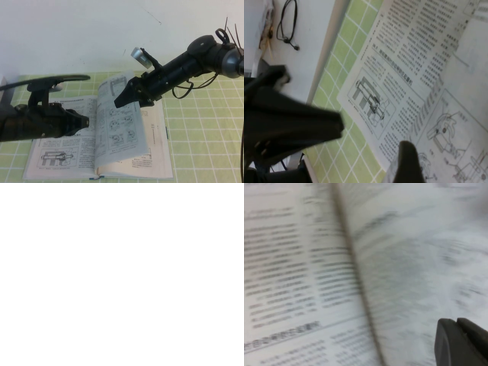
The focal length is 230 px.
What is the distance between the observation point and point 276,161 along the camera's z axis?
7.98 inches

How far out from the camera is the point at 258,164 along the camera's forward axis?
19.6 cm

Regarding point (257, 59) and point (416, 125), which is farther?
point (257, 59)

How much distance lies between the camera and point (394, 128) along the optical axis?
0.941 feet

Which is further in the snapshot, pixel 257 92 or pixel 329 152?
pixel 329 152

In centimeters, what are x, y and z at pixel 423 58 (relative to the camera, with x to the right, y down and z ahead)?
(6.7, -4.4, 26.7)

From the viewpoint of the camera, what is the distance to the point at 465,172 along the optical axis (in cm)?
20.2

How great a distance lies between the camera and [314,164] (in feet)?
1.70

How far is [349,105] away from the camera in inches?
14.57

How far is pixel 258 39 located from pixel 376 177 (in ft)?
2.72

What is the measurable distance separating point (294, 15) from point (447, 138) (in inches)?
23.15

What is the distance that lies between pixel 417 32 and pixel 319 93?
0.29 m

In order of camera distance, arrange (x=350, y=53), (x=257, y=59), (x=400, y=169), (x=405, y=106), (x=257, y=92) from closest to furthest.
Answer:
(x=400, y=169) < (x=257, y=92) < (x=405, y=106) < (x=350, y=53) < (x=257, y=59)

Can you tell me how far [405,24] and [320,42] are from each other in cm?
28.3

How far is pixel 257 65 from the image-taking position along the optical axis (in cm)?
101.7

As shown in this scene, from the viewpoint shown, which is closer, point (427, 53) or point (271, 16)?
point (427, 53)

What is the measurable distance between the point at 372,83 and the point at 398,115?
0.07m

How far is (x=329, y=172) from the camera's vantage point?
1.522 ft

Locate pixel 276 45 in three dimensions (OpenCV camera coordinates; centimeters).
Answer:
(-30.2, -17.5, 79.3)

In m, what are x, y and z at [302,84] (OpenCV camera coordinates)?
(-0.166, -0.032, 0.610)

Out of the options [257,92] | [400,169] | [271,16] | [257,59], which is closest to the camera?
[400,169]

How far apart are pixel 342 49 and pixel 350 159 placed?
0.20 metres

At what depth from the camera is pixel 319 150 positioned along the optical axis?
50.2cm
